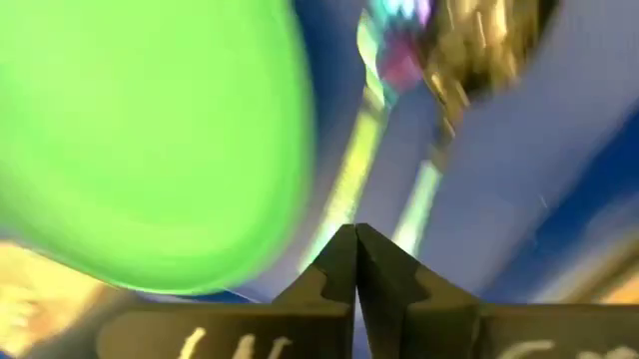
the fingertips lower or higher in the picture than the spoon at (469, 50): lower
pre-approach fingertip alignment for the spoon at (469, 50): 1.8 inches right / 2.3 inches up
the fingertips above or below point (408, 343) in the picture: above
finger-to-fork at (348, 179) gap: 2.4 inches
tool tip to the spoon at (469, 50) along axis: 1.4 inches
